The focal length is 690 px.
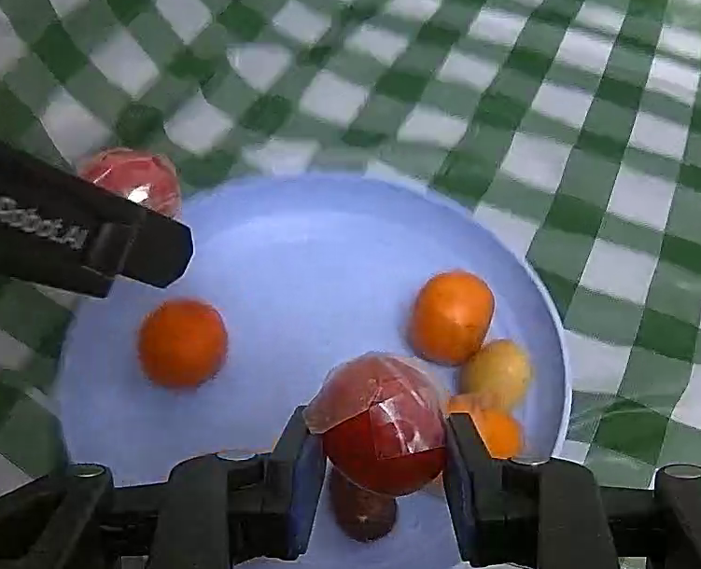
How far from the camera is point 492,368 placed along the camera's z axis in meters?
0.264

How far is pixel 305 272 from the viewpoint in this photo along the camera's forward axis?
0.317 metres

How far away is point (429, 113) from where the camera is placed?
0.396m

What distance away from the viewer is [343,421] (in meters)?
0.136

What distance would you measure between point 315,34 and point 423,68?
3.06 inches

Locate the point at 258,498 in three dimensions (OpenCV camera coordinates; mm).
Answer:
(-13, 31, 97)

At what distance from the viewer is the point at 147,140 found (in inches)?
14.46

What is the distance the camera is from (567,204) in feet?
1.152

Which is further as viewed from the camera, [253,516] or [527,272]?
[527,272]

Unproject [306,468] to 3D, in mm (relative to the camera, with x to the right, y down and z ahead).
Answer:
(-8, 31, 115)

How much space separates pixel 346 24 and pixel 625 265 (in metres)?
0.247

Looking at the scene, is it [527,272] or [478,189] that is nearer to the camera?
[527,272]

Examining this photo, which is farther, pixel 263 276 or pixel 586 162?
pixel 586 162

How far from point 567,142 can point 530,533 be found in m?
0.325

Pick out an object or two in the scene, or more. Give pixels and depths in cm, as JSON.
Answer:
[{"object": "light blue plate", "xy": [299, 237], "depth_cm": 32.7}, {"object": "dark red fruit", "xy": [364, 512], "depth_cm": 23.5}]

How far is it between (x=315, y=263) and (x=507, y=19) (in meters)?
0.252

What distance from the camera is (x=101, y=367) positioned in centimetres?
27.7

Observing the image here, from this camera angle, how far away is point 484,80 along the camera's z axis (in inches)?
16.24
